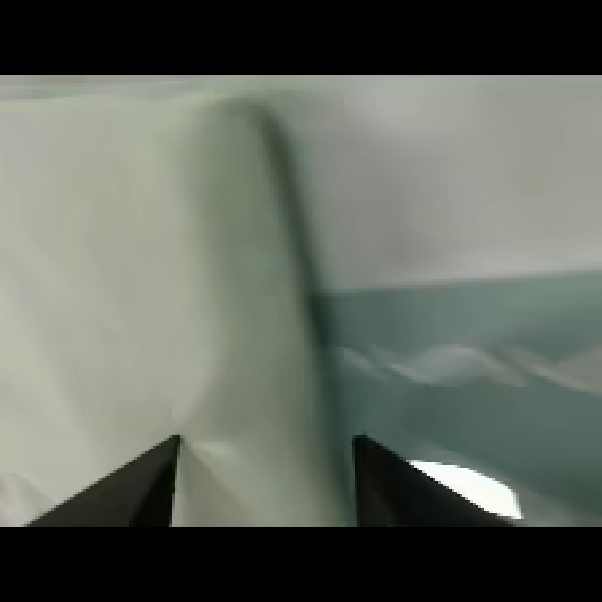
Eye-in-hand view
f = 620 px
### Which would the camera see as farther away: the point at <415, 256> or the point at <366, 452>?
the point at <366, 452>

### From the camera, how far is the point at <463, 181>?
roughly 112 millimeters

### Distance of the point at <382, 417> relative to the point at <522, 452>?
roughly 36 millimeters

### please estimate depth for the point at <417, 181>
roughly 118 millimeters

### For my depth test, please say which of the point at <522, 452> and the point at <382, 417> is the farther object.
the point at <382, 417>

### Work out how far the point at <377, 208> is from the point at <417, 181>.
roughly 12 millimeters

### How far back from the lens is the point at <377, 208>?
roughly 128 millimeters

